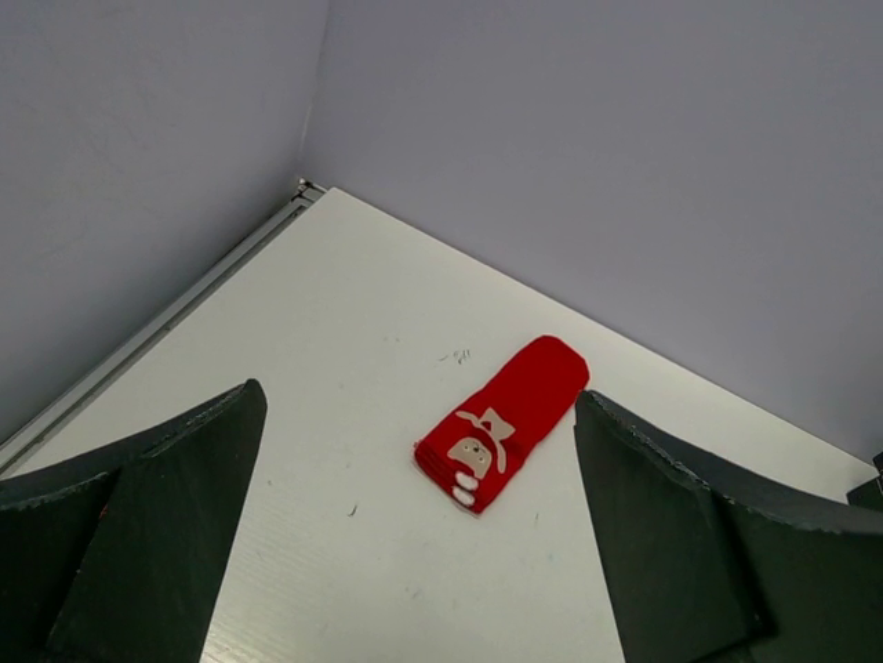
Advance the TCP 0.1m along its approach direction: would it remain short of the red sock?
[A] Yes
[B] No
A
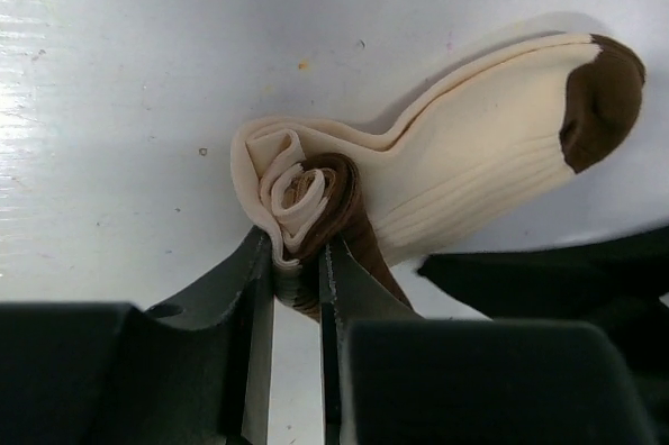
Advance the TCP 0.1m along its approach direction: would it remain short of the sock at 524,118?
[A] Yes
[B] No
B
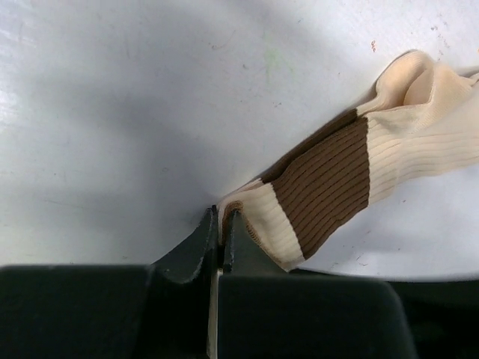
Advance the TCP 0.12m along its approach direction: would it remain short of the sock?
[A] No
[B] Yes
A
